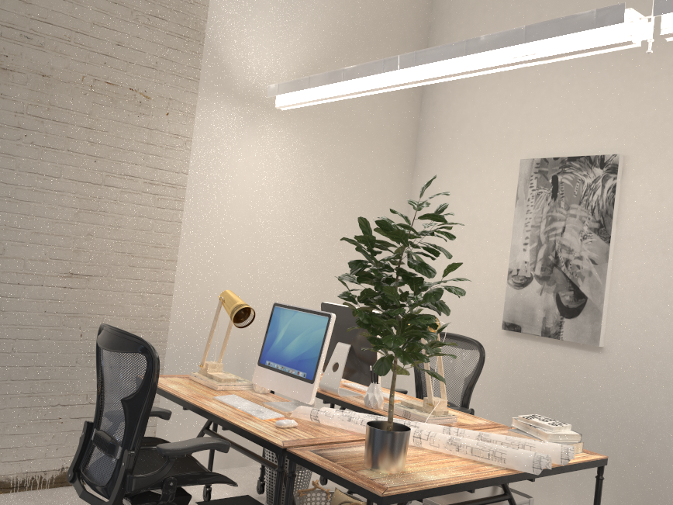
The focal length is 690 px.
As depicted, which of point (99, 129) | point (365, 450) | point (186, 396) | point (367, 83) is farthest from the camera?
point (99, 129)

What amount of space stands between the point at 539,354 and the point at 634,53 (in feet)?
6.54

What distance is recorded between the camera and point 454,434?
114 inches

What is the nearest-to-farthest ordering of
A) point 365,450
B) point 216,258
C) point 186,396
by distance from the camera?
point 365,450 → point 186,396 → point 216,258

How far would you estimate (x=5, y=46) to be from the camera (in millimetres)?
3662

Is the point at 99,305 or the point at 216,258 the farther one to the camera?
the point at 216,258

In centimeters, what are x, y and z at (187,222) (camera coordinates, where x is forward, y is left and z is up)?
(437, 95, 19)

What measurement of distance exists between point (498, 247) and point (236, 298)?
213cm

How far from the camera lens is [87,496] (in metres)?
2.66

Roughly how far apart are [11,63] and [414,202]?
246 centimetres

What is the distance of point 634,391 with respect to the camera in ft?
13.1

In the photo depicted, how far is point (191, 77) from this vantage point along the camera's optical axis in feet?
14.2

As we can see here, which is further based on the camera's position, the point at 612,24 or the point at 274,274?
the point at 274,274

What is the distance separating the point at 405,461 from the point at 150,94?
2785 mm

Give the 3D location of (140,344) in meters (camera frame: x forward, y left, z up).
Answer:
(2.60, 0.74, -0.35)

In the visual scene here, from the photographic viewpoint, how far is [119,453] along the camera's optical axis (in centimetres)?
264

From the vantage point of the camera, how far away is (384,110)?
17.6 feet

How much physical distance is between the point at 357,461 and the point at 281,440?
340 mm

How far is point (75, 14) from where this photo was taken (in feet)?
12.7

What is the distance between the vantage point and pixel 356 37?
515 cm

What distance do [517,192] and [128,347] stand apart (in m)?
3.03

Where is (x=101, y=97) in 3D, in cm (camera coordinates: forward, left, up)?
(399, 136, 90)

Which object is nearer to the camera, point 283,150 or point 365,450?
point 365,450
